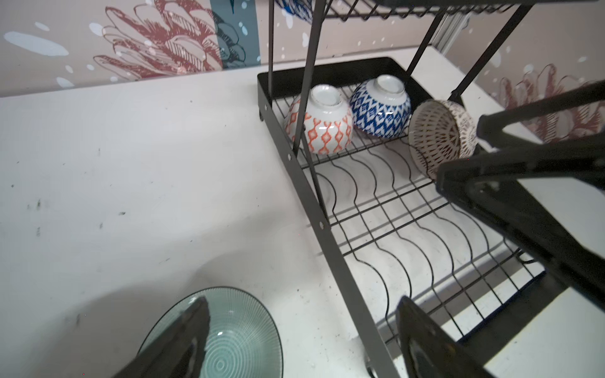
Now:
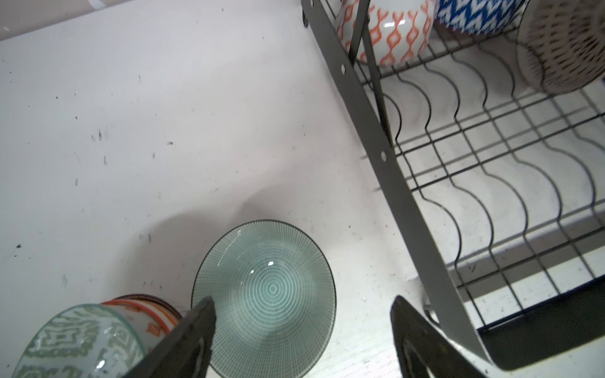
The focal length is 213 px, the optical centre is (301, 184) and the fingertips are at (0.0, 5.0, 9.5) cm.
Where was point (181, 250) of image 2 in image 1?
[117, 330]
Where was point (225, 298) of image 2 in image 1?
out of view
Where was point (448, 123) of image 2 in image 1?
[370, 198]
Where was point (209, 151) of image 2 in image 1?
[162, 221]
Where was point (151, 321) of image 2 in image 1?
out of view
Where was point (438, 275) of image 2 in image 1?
[371, 332]
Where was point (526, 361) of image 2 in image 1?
out of view
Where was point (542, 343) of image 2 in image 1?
out of view
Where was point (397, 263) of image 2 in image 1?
[341, 323]
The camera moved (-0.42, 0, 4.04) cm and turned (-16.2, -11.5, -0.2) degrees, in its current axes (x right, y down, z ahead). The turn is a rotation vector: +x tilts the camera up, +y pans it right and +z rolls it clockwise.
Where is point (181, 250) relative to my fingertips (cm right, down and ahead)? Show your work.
Same point in image 1: (117, 330)
Lens distortion: small, but non-square pixels can throw off triangulation
Estimated depth ≈ 23.4 cm
Right of the camera ≈ -13.2 cm
Down from the camera ≈ 6.8 cm
From the fingertips = (right, down, depth) − fingertips = (-13.2, 6.8, 23.4) − (0.0, 5.0, 9.5) = (-13.2, 1.8, 13.9) cm
Between the fingers? no
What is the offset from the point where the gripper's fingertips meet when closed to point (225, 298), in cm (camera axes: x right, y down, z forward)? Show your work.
Same point in image 1: out of view, so can't triangulate
Estimated depth ≈ 19.7 cm
Right of the camera ≈ -7.0 cm
Down from the camera ≈ 9.9 cm
From the fingertips = (right, down, depth) − fingertips = (-7.0, 9.9, 19.7) − (0.0, 5.0, 9.5) = (-7.0, 4.9, 10.2) cm
Between the fingers? no
